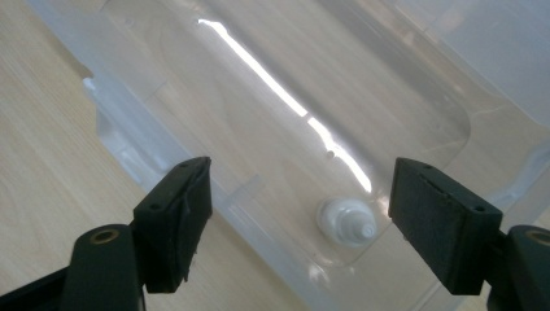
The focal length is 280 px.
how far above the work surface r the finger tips 11.7 cm.
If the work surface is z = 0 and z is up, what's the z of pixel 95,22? 0.0 cm.
